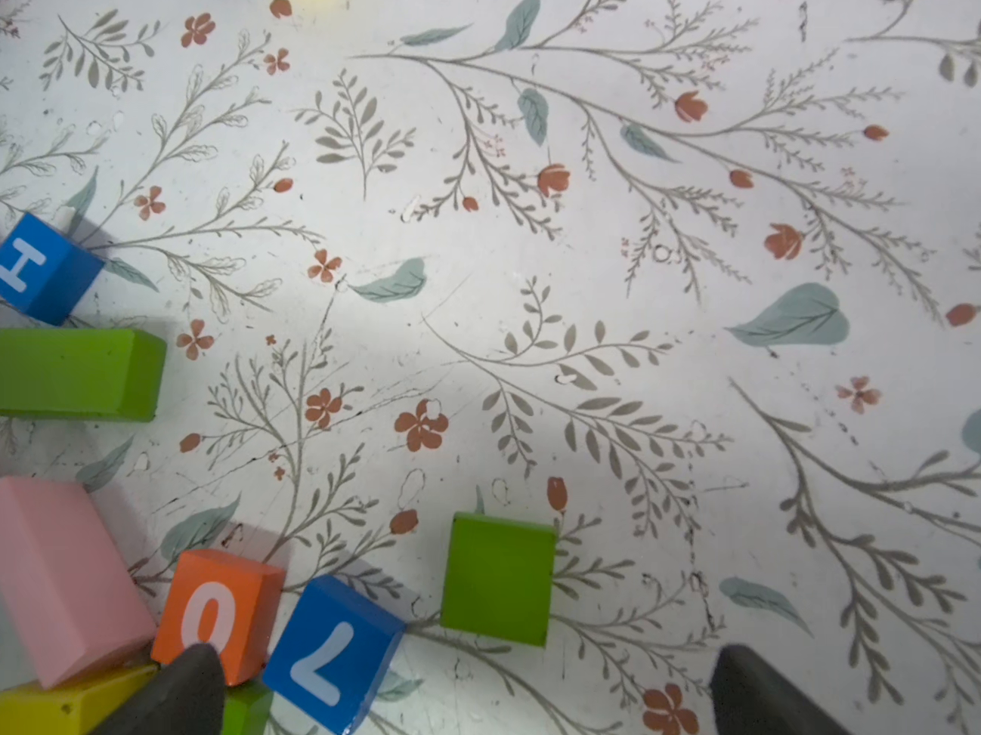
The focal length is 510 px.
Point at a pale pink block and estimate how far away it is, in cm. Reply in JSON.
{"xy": [65, 585], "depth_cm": 15.0}
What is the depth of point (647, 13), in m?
0.19
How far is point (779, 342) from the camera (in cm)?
15.9
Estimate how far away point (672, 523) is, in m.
0.15
